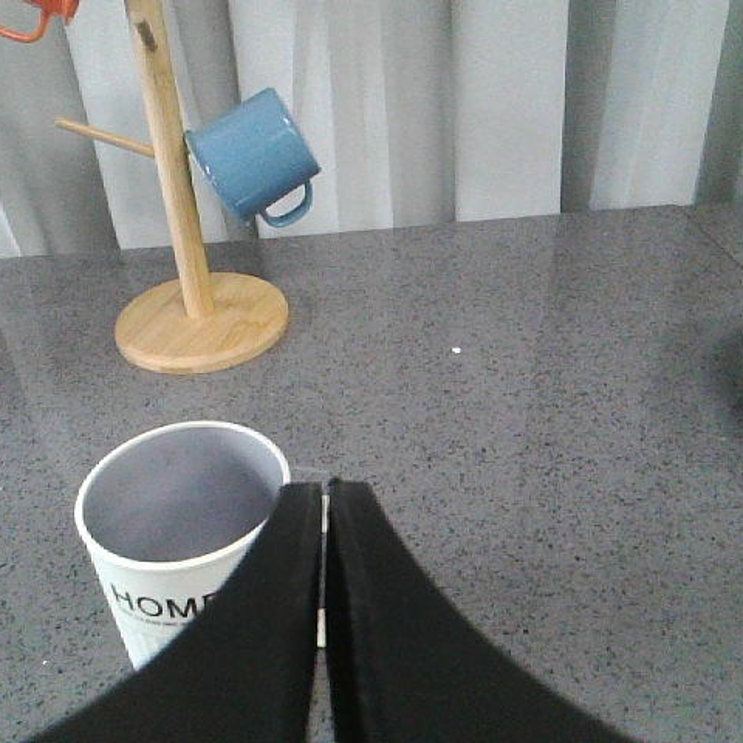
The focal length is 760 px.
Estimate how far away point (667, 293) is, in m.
0.58
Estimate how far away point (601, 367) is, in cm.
50.8
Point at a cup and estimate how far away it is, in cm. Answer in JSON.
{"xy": [172, 533], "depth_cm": 35.2}
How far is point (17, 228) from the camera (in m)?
0.71
